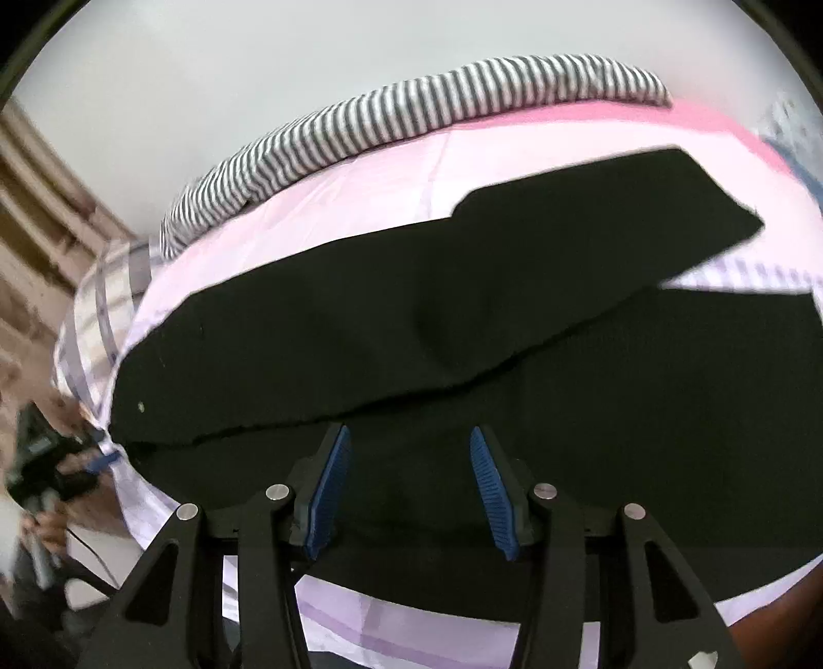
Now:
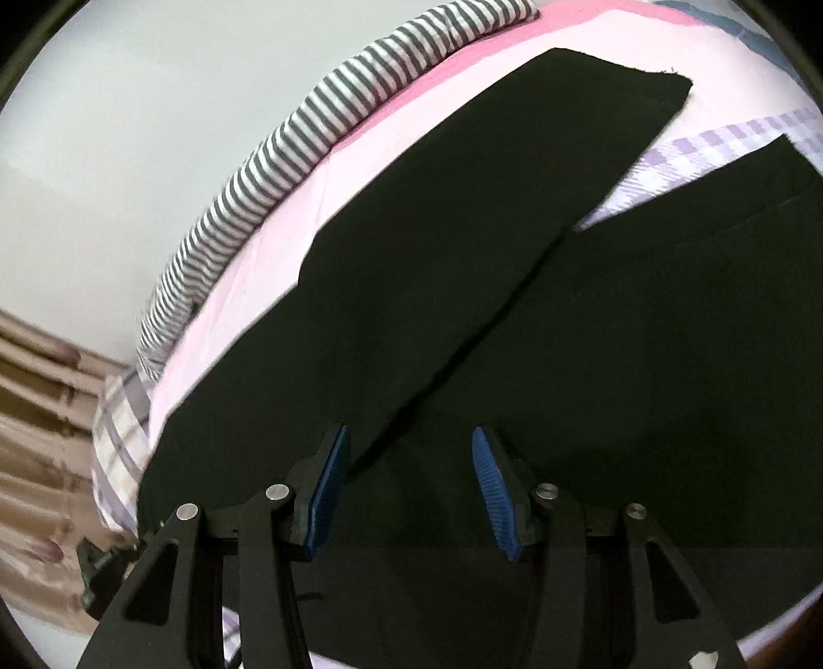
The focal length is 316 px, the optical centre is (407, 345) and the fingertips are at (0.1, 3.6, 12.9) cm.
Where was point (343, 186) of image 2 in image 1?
[465, 162]
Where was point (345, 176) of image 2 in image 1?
[467, 157]
